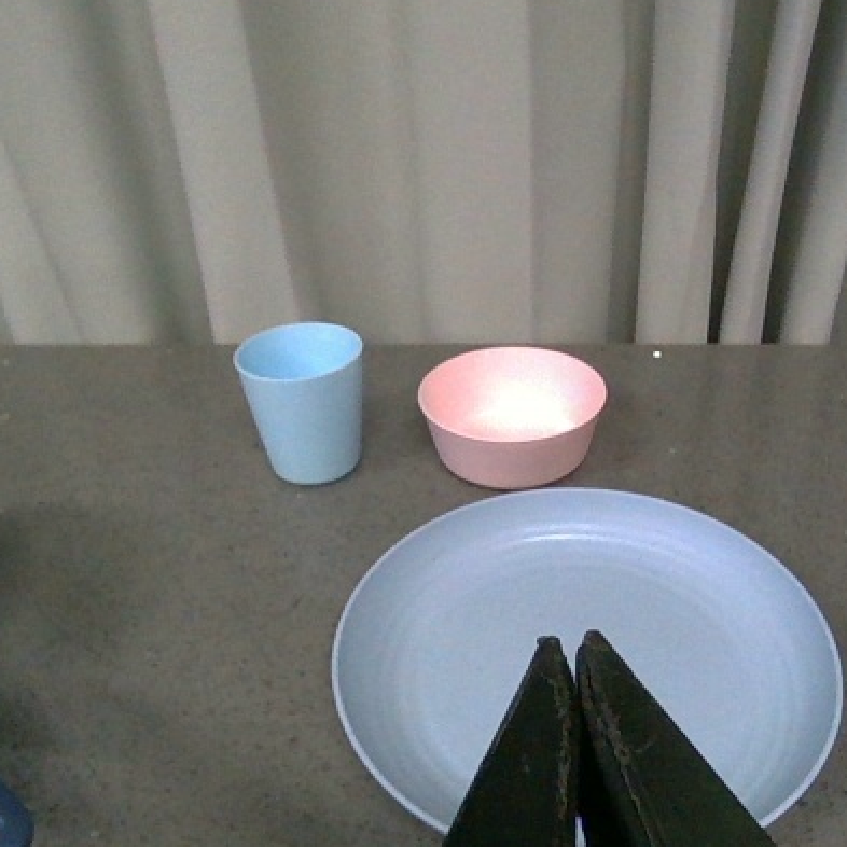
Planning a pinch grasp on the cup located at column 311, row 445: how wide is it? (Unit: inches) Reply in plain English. The cup located at column 311, row 445 measures 2.6 in across.
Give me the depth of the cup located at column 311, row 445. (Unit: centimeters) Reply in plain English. The z-distance from the camera to the cup located at column 311, row 445 is 51.8 cm.
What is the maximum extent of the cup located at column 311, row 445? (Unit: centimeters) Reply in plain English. The real-world length of the cup located at column 311, row 445 comes to approximately 10.1 cm.
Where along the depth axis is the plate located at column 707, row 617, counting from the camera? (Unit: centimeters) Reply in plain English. The distance from the camera to the plate located at column 707, row 617 is 42.3 cm.
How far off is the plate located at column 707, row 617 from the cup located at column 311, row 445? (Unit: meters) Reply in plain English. The real-world distance between the cup located at column 311, row 445 and the plate located at column 707, row 617 is approximately 0.252 m.
